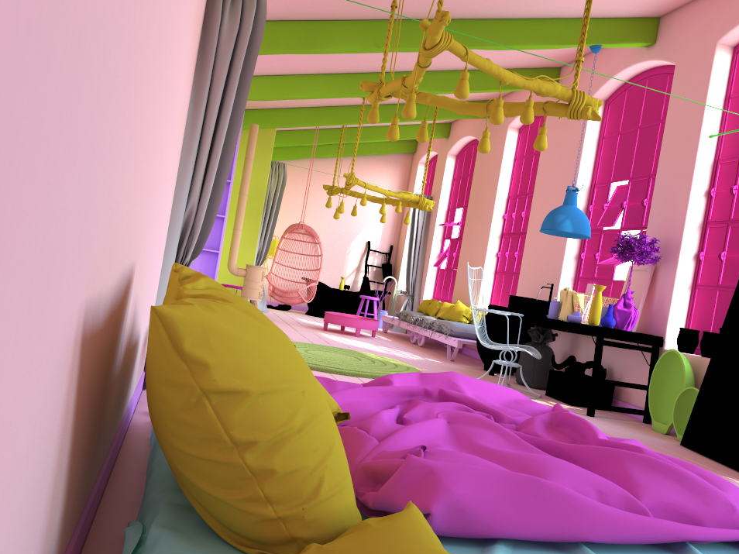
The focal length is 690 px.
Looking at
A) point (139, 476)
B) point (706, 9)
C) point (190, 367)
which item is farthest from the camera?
point (706, 9)

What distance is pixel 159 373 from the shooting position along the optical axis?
1.40 m

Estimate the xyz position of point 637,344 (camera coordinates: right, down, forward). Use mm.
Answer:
(2572, 647, 6571)

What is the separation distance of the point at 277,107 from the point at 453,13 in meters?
4.30

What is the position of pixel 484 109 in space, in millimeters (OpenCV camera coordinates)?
(914, -1328, 5487)

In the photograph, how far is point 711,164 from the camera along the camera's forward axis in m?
6.44

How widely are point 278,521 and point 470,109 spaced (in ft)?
15.1

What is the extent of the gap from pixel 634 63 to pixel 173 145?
594cm

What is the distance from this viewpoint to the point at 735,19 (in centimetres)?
621

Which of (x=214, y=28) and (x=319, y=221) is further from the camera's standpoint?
(x=319, y=221)

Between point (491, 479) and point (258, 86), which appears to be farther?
point (258, 86)

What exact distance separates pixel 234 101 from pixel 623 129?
512cm

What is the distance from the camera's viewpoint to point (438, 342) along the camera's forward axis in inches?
468

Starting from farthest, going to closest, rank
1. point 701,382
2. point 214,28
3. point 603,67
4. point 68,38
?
1. point 603,67
2. point 701,382
3. point 214,28
4. point 68,38

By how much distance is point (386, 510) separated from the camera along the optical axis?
1812 millimetres

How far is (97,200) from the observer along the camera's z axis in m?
1.25

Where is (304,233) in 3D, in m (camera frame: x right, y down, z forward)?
(-1.05, -0.70, 11.18)

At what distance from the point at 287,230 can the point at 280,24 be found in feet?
16.6

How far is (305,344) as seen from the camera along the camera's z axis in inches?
304

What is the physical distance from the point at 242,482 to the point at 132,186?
85cm

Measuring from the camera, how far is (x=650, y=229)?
686 cm

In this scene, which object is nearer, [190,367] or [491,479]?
[190,367]

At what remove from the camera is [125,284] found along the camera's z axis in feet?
6.84
